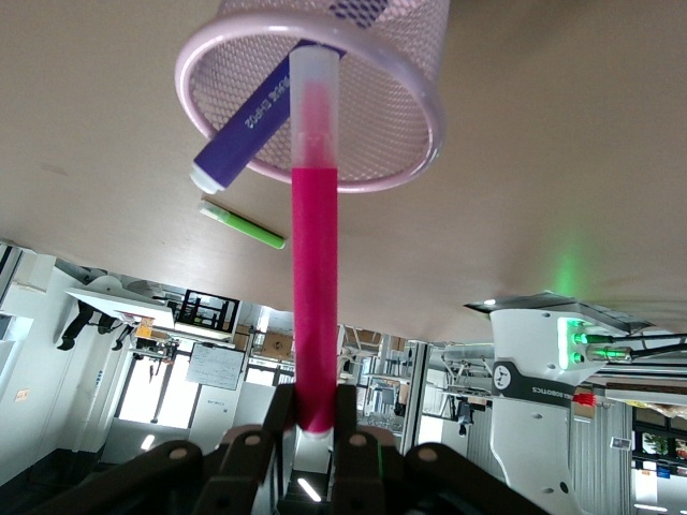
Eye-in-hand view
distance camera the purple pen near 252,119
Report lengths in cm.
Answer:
About 14.9 cm from the camera.
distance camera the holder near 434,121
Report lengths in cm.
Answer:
About 12.1 cm from the camera.
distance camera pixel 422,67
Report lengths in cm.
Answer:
About 12.9 cm from the camera.
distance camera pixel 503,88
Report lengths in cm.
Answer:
About 23.6 cm from the camera.
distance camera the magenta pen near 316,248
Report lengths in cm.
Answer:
About 12.8 cm from the camera.
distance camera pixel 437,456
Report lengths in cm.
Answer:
About 10.8 cm from the camera.
